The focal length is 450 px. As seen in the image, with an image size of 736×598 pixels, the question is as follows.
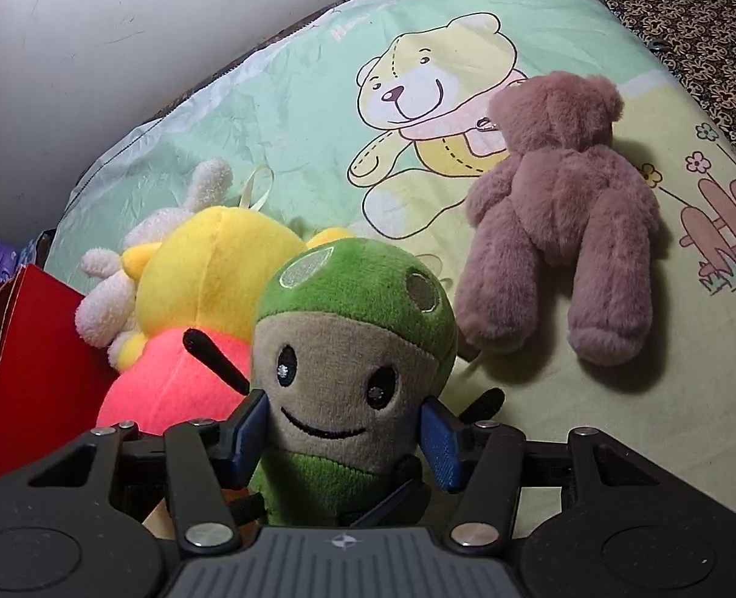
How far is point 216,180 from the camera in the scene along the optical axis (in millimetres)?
325

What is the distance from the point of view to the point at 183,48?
1.754 ft

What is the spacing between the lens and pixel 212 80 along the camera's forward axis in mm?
557

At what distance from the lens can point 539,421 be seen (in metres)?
0.197

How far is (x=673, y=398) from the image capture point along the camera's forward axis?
6.72 inches

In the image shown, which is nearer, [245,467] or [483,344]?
[245,467]

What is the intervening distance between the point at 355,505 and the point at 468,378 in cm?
11.3

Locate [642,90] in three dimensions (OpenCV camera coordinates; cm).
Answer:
(18.9, -14.0, 24.4)

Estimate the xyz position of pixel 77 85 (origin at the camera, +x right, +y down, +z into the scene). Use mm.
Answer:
(-445, -330, 537)

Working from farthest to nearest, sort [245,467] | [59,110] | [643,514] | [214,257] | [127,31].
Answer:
[59,110], [127,31], [214,257], [245,467], [643,514]

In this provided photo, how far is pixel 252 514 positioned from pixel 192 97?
552 mm

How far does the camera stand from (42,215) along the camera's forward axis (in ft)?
2.430

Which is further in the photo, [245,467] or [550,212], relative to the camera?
[550,212]

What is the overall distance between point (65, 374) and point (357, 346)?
0.252 m

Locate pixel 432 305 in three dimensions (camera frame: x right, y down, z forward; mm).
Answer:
(20, 2, 140)

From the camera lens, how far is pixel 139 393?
0.196 m

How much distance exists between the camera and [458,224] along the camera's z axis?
0.875 ft

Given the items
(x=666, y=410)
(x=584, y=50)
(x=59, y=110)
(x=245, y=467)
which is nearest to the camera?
(x=245, y=467)

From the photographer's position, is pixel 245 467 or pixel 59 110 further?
pixel 59 110

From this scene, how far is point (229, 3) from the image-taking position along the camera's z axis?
49.1cm

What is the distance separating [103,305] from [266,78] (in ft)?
1.054

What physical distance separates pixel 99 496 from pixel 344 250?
0.099 meters

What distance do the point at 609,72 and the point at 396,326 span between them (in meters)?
0.273
